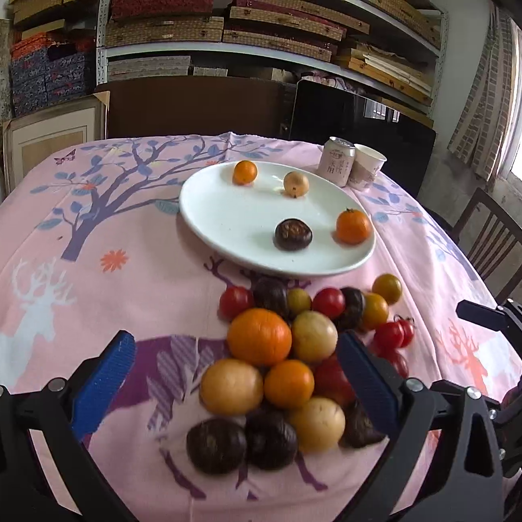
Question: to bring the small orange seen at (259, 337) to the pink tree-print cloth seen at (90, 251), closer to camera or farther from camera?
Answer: farther

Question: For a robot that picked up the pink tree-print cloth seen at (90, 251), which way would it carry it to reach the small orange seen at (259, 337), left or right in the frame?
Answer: right

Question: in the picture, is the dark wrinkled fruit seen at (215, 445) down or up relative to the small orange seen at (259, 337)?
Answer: down

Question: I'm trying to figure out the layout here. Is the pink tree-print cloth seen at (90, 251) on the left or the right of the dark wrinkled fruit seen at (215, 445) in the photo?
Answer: left

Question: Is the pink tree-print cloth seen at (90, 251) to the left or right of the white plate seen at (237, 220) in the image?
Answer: left

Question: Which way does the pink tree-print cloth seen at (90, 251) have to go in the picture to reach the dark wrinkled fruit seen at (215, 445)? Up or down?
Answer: down

